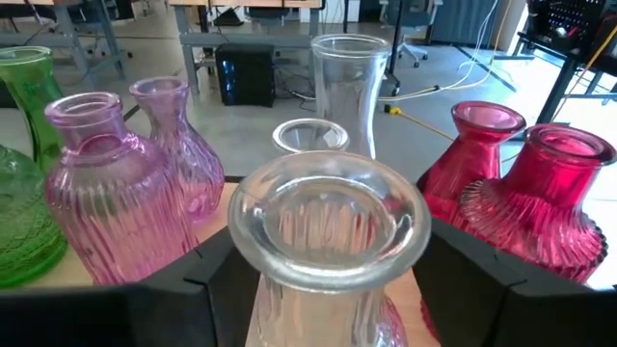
<question>What left-right shift would put the TCP in line with the small green vase at 26,72? (in mm) A rough figure will do. Answer in a sentence.</question>
<answer>The horizontal offset in the image from the tool tip to the small green vase at 26,72 is 193 millimetres to the left.</answer>
<question>The gripper needs to line up with the ribbed red vase at 487,121; what side-to-side move does that take? (in mm) A rough figure will do. Answer in a sentence.</question>
<answer>To be in line with the ribbed red vase at 487,121, the fingertips should slide 102 millimetres to the right.</answer>
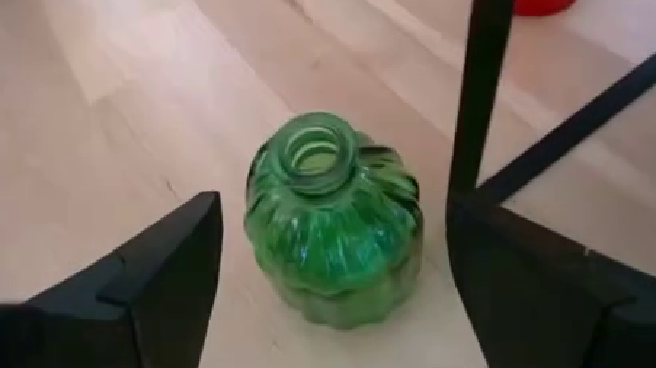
<question>What left-right shift would put the TCP in line with the green vase at 333,217? (in mm) A rough figure will do. Answer in a sentence.</question>
<answer>The horizontal offset in the image from the tool tip to the green vase at 333,217 is 7 millimetres to the right.</answer>
